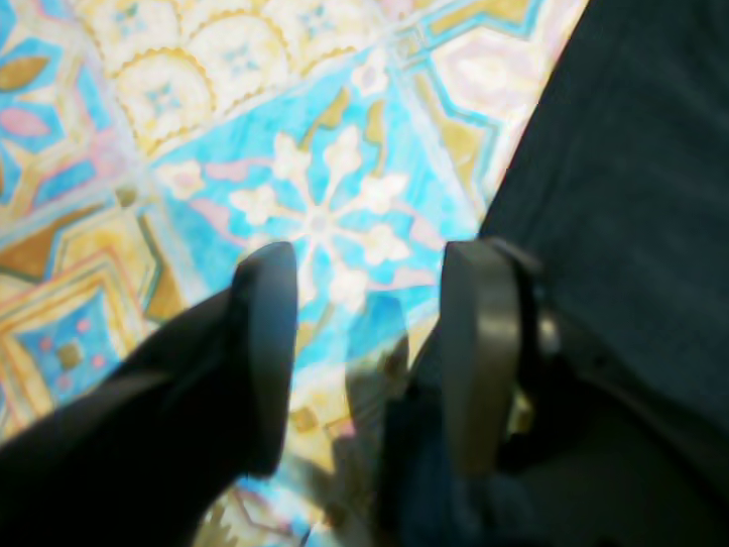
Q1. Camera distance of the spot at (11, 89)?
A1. 190 mm.

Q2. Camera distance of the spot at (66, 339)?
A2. 181 mm.

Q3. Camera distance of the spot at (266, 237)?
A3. 183 mm.

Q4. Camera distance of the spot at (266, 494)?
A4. 174 mm.

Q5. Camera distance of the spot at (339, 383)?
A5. 177 mm.

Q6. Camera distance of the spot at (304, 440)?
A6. 176 mm.

